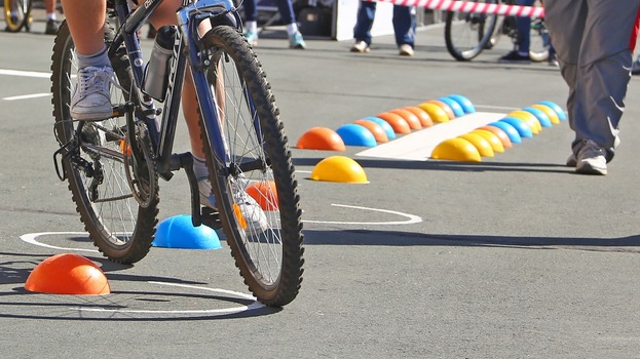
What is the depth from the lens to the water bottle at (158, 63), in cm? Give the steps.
Edge pixels: (165, 25), (152, 98)
Actual span parallel to the image plane ≈ 22.4 cm
Apparent span = √((165 - 152)² + (98 - 25)²) = 74 px
Focal length ≈ 3310 px
Depth = focal length × actual span / apparent span = 3310 × 22.4 / 74 = 1001.9 cm
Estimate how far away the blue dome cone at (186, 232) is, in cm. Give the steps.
Edge pixels: (153, 242), (221, 245)
Actual span parallel to the image plane ≈ 23.7 cm
Apparent span = √((221 - 153)² + (245 - 242)²) = 68 px
Depth = focal length × actual span / apparent span = 3310 × 23.7 / 68 = 1153.6 cm
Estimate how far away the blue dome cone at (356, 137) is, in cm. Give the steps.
Edge pixels: (336, 133), (374, 137)
Actual span parallel to the image plane ≈ 20.4 cm
Apparent span = √((374 - 336)² + (137 - 133)²) = 38 px
Depth = focal length × actual span / apparent span = 3310 × 20.4 / 38 = 1776.9 cm
